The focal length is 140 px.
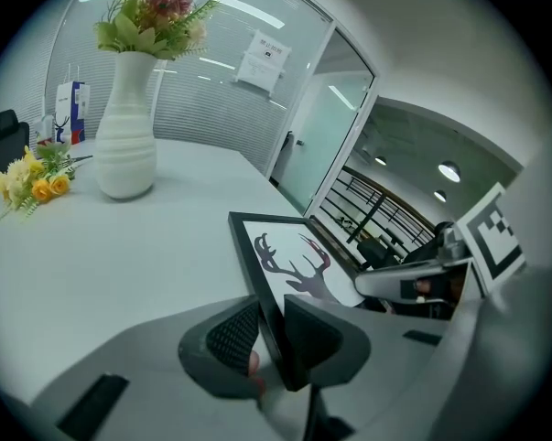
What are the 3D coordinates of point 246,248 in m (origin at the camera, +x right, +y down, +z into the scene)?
(-0.031, 0.030, 0.144)

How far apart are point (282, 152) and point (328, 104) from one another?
1.244 m

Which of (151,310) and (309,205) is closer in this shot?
(151,310)

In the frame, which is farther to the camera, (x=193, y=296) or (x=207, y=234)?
(x=207, y=234)

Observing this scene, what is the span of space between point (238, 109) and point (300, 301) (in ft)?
4.308

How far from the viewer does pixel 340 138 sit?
1.635 m

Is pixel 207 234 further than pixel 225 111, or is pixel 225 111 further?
pixel 225 111

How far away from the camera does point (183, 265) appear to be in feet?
0.393

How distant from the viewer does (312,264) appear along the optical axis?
15.5 centimetres

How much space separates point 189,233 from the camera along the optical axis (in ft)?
0.509

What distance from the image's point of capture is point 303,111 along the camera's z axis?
84.50 inches

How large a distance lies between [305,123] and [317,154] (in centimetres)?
71.7

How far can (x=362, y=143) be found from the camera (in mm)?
3631

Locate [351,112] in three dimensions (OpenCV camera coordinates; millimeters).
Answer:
(1006, -1425, 1429)

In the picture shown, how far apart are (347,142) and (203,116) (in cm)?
164.6

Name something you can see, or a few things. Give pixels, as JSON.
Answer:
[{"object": "vase", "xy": [126, 136]}, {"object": "counter", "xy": [115, 256]}]

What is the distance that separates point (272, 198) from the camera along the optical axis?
13.01 inches

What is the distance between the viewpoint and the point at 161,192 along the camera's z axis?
0.193 metres
